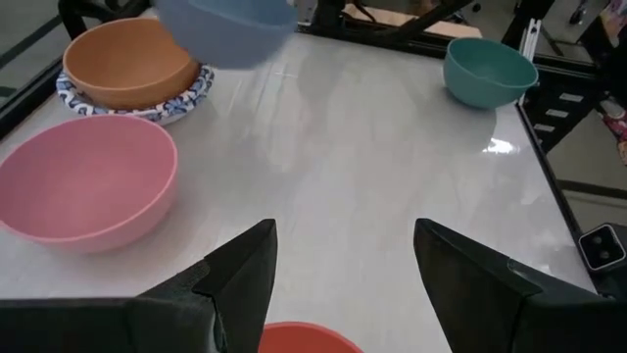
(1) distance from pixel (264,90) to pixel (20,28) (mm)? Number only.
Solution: 2344
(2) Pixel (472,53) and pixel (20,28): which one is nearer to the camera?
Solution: pixel (472,53)
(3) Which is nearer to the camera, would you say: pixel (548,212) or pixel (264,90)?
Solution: pixel (548,212)
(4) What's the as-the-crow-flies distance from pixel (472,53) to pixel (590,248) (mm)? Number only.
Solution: 382
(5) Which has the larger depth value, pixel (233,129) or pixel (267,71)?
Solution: pixel (267,71)
